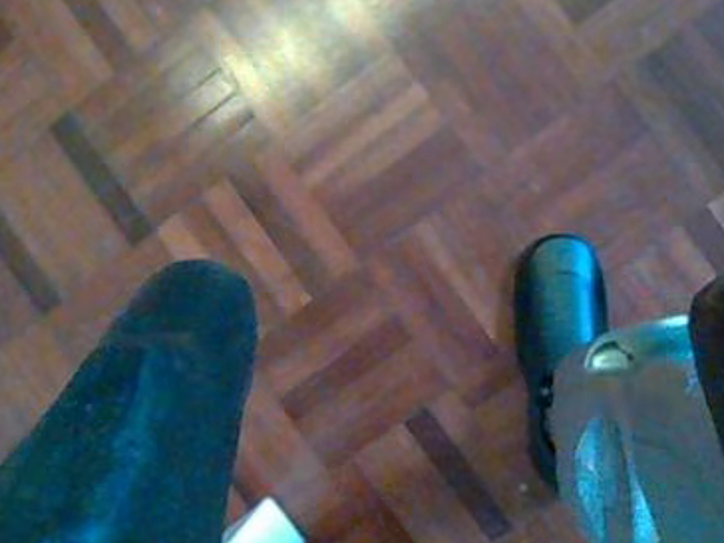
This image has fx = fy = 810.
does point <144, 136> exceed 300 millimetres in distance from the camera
yes
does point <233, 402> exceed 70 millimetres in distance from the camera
yes
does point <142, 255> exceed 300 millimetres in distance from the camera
yes
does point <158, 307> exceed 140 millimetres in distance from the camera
no
